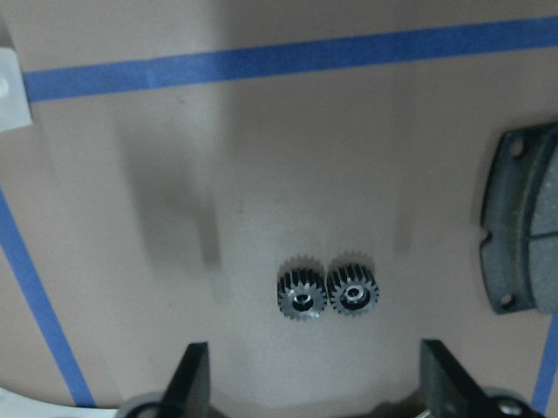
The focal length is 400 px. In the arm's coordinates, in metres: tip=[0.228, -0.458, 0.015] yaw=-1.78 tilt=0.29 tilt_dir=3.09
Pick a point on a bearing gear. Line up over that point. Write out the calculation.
Bearing gear: pixel (353, 291)
Where the gripper would land: (307, 320)
Error right in the picture: about 0.021 m
Error up in the picture: about 0.012 m
Picture right, in the arm's axes = (cos(yaw), sin(yaw)) = (cos(-1.78), sin(-1.78)) = (-0.208, -0.978)
Picture up, in the arm's axes = (-sin(yaw), cos(yaw)) = (0.978, -0.208)
Move = error right * picture right + error up * picture up = 0.021 * (-0.208, -0.978) + 0.012 * (0.978, -0.208) = (0.007, -0.023) m
Goal = tip + move = (0.228, -0.458) + (0.007, -0.023) = (0.235, -0.481) m
Length of the move = sqrt(0.007^2 + (-0.023)^2) = 0.024 m
Lined up before the move (within 0.02 m)? 0.024 >= 0.02, so no
